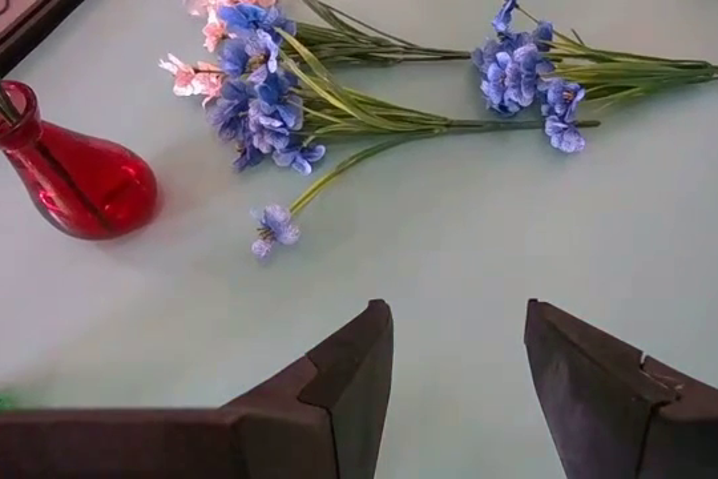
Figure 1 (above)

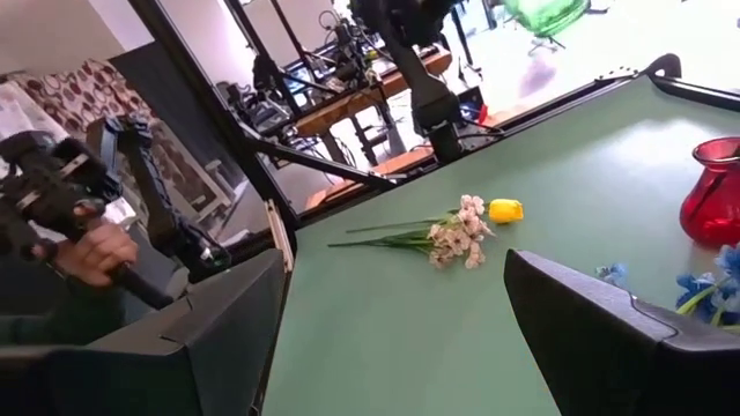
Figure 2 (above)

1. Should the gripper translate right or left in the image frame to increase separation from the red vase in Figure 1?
right
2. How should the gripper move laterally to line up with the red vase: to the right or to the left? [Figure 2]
right
